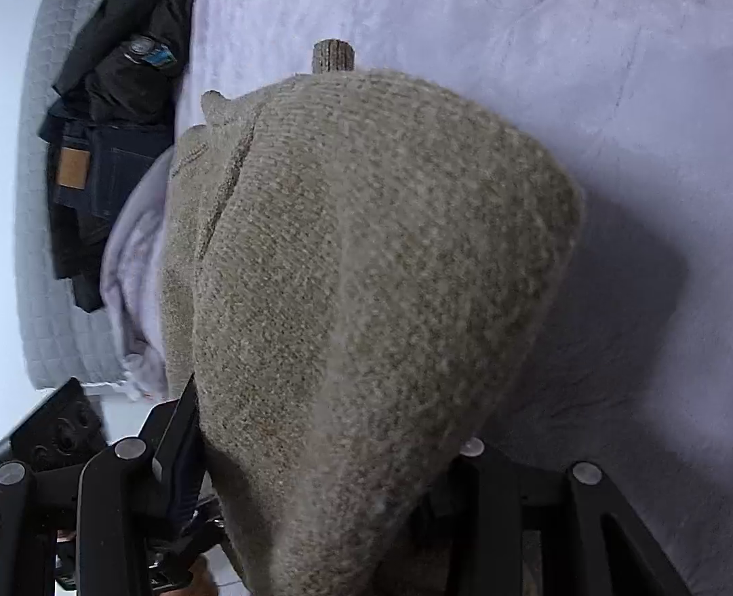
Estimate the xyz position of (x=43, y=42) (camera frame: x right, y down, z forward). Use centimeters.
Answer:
(-115.6, -93.3, 95.1)

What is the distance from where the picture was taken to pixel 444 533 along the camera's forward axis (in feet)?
0.250

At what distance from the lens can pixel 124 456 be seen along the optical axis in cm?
7.2

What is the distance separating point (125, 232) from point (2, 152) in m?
0.920

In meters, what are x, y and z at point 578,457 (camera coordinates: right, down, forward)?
(0.073, 0.054, 0.120)

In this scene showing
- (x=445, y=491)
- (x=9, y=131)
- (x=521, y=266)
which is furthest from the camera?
(x=9, y=131)

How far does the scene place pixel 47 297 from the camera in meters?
1.016

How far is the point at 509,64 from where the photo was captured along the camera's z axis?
0.124 metres

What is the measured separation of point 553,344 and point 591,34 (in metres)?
0.099

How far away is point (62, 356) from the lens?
1.041 m

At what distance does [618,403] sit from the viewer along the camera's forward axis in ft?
0.357

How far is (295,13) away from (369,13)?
100 millimetres

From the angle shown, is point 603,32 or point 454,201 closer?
point 454,201

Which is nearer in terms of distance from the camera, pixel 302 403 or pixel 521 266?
pixel 521 266

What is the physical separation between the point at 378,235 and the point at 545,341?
0.287ft

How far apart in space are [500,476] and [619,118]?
0.099m

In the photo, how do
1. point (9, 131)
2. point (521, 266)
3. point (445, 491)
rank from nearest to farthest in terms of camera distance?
point (521, 266) < point (445, 491) < point (9, 131)

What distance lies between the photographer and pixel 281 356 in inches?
3.33

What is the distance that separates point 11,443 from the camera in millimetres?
154

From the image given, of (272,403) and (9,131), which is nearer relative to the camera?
(272,403)

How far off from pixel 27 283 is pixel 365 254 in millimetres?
1413

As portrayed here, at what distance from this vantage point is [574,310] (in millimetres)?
120

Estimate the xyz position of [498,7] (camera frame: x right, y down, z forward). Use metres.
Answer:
(0.054, -0.104, 0.121)
